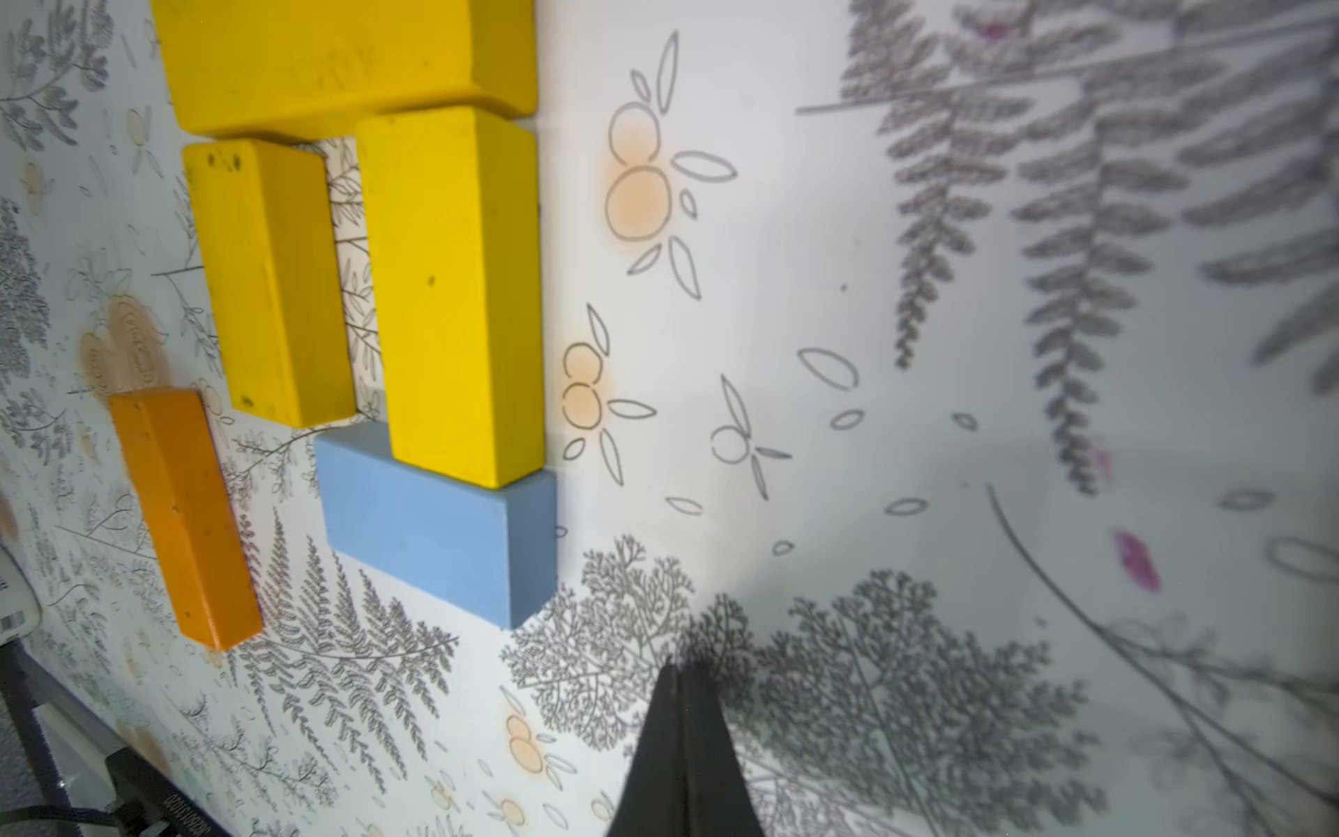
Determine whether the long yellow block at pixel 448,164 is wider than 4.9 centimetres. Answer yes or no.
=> No.
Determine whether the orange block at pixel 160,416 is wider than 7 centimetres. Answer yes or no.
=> No.
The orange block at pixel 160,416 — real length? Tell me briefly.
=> About 8.8 centimetres, I think.
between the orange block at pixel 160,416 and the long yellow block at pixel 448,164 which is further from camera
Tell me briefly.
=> The orange block is further away.
